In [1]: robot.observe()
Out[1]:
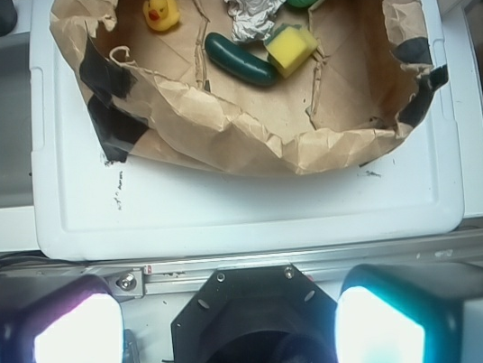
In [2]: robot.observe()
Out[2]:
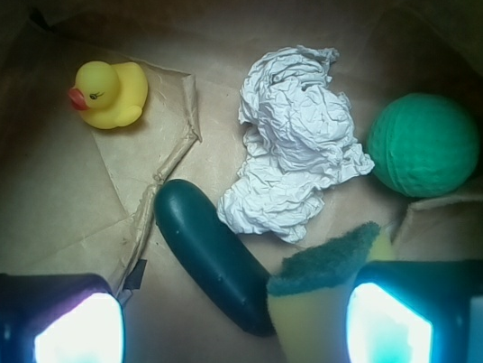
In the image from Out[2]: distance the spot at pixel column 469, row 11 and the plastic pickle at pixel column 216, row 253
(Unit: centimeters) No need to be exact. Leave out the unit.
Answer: 12
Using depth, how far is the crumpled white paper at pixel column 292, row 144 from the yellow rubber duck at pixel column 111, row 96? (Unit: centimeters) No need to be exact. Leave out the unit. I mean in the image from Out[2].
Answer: 8
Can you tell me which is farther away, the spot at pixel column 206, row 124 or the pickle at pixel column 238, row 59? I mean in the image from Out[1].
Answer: pickle at pixel column 238, row 59
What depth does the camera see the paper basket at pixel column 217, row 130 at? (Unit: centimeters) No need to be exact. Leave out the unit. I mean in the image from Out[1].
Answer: 18
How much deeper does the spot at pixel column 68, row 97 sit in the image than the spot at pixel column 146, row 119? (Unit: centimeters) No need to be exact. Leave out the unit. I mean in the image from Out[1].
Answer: 8
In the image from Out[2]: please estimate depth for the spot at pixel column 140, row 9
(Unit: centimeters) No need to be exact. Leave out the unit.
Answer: 13
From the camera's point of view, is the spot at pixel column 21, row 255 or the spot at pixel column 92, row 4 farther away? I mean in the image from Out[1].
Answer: spot at pixel column 21, row 255
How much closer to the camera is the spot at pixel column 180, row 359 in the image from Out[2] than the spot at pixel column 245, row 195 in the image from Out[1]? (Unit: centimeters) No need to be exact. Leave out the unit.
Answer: 16
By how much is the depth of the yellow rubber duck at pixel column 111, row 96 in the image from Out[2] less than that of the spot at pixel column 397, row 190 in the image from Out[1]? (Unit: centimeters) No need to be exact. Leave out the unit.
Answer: 16
